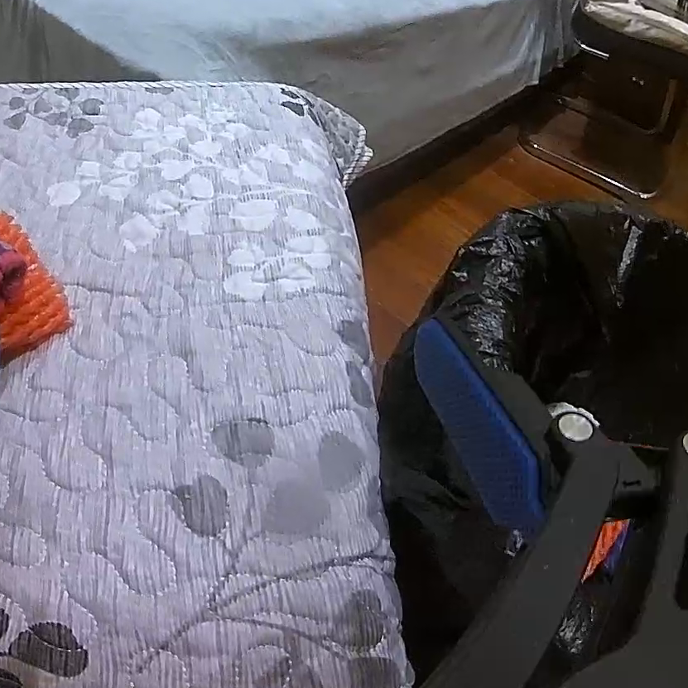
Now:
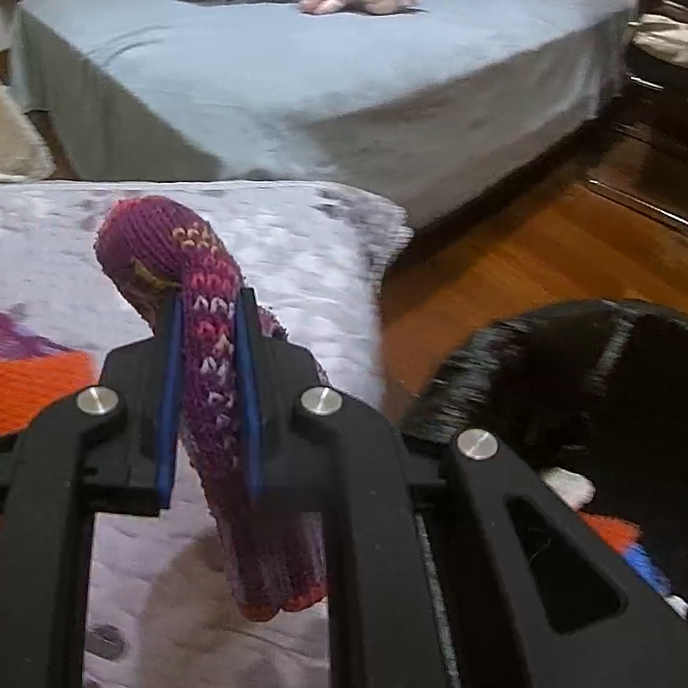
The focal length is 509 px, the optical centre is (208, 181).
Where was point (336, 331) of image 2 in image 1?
[318, 224]
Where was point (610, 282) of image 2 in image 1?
hidden
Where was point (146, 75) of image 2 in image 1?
[81, 3]
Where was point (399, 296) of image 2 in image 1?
hidden
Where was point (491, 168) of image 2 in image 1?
[436, 120]
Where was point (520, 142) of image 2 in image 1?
[465, 98]
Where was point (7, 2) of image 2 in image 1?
out of view
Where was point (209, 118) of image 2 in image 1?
[147, 39]
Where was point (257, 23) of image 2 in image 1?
out of view
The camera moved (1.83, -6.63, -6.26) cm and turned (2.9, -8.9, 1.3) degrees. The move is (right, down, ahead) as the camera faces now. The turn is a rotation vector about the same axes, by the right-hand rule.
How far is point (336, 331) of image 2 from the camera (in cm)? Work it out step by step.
In image 1: (318, 224)
Lens distortion: too large to triangulate
Estimated depth ≈ 33.1 cm
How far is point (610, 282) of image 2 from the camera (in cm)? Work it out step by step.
In image 1: hidden, so can't triangulate
Estimated depth ≈ 88.9 cm
